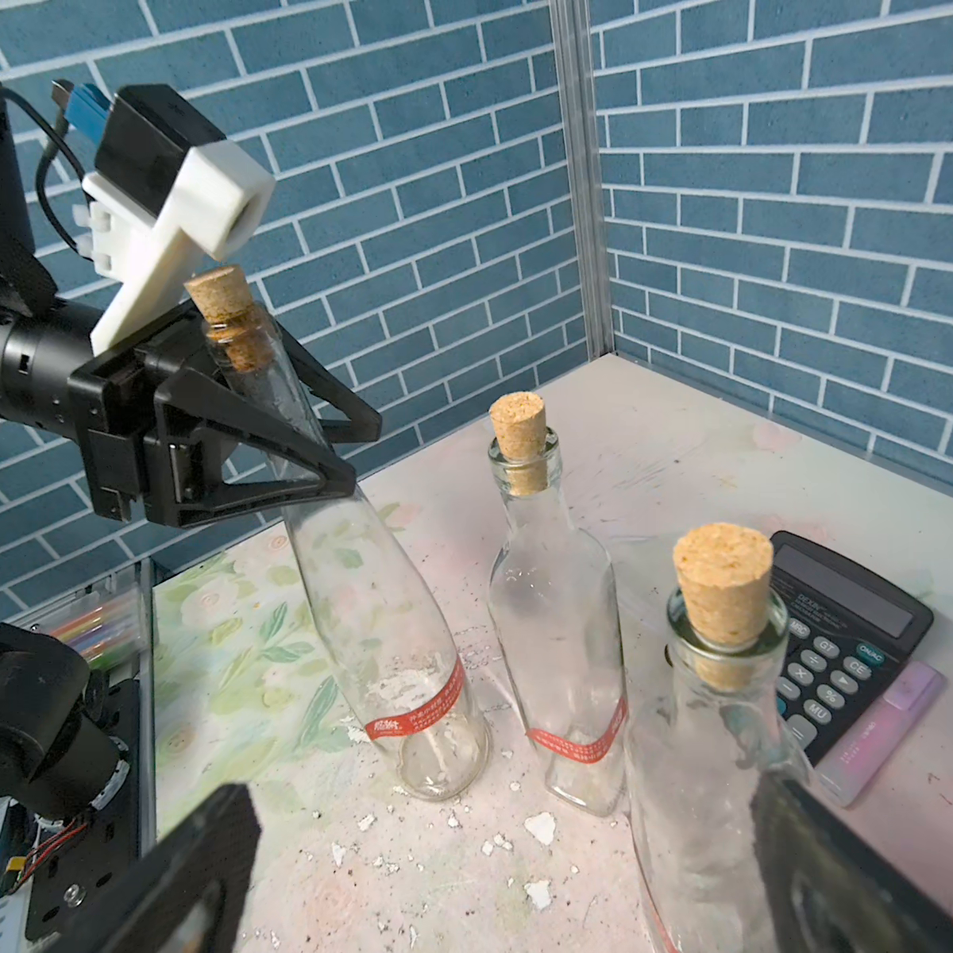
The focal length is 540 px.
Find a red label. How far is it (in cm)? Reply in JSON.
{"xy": [420, 714], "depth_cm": 32.0}
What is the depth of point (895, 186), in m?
0.471
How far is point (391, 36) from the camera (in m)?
0.606
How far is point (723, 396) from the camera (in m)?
0.746
